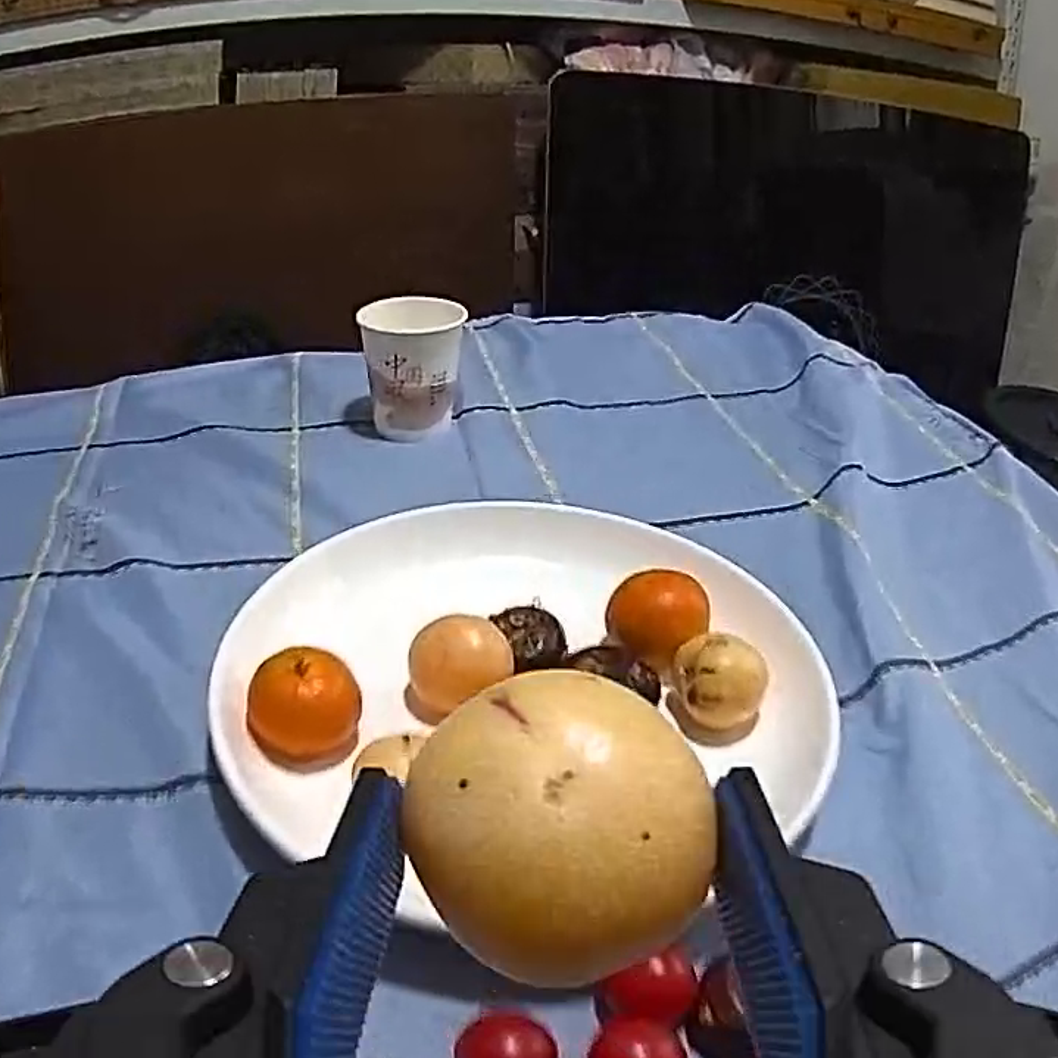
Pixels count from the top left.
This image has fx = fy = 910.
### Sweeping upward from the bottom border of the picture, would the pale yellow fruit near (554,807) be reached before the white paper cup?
Yes

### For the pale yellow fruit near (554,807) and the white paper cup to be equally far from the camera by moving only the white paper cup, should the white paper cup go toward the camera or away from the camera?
Toward the camera

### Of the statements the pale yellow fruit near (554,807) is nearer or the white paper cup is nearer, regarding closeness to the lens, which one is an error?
The white paper cup is nearer

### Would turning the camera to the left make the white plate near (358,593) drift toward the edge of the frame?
No

